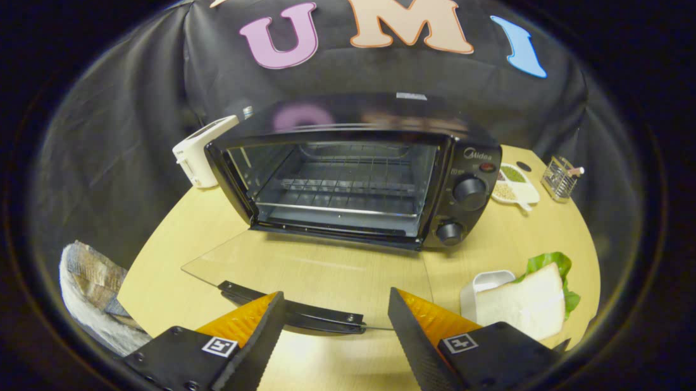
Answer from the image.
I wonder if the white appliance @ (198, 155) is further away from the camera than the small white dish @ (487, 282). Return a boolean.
True
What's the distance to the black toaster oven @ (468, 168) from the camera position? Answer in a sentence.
The depth is 170 millimeters.
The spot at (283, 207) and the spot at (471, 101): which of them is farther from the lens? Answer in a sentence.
The spot at (471, 101) is the more distant one.
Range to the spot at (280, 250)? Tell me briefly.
Approximately 304 millimeters.
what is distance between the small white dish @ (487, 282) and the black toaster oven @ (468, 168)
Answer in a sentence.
That's roughly 181 millimeters.
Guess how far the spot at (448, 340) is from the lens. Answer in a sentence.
I'd estimate 60 millimeters.
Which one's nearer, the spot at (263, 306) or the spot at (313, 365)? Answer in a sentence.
The spot at (263, 306) is nearer the lens.
